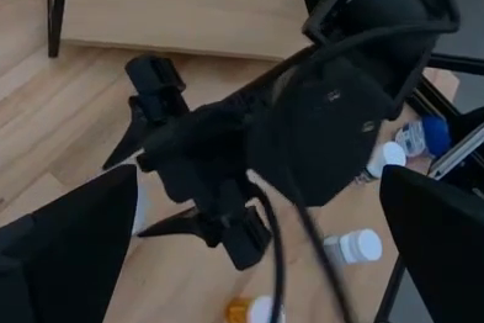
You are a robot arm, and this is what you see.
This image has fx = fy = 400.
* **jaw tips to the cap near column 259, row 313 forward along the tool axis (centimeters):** 23.8
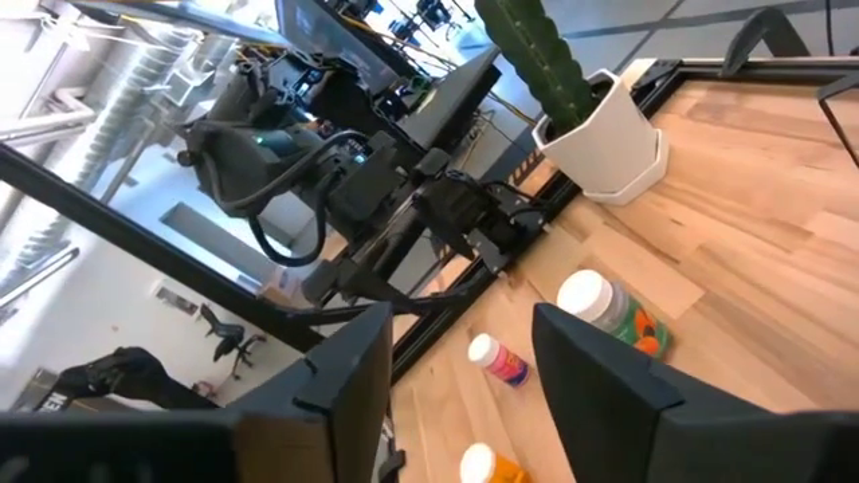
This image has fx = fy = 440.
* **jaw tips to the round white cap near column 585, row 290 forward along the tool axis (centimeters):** 26.8
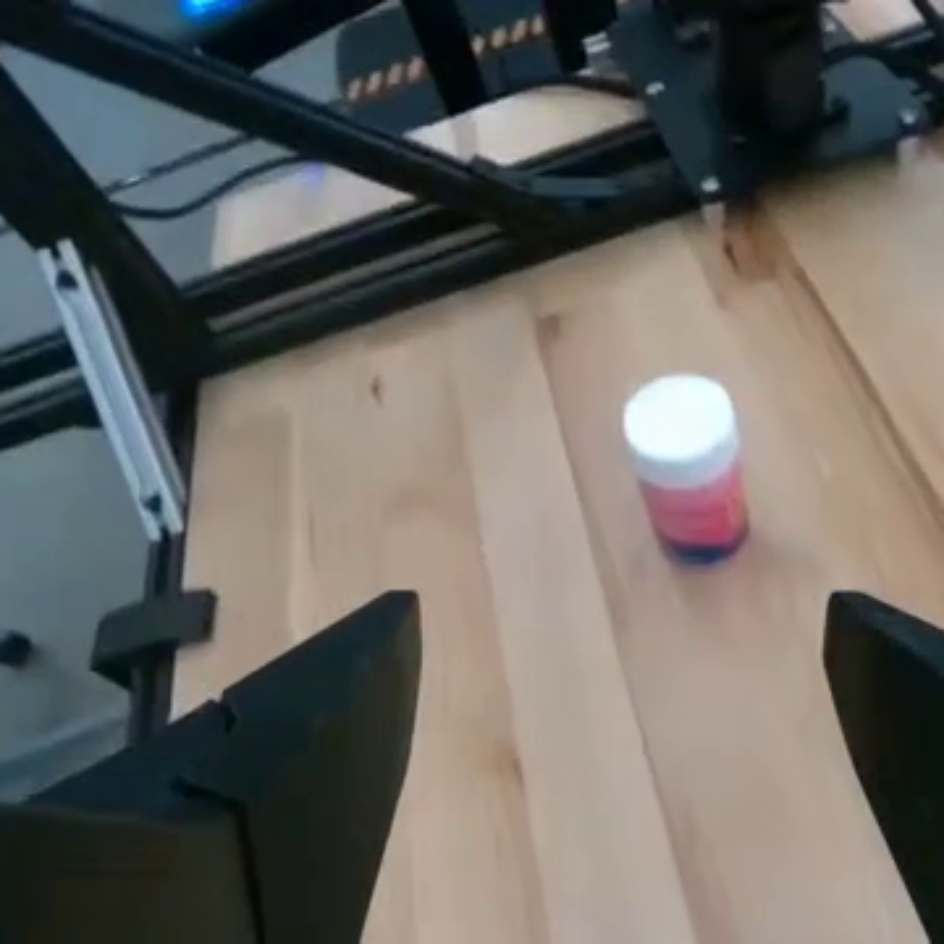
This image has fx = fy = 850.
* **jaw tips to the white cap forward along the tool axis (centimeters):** 18.7
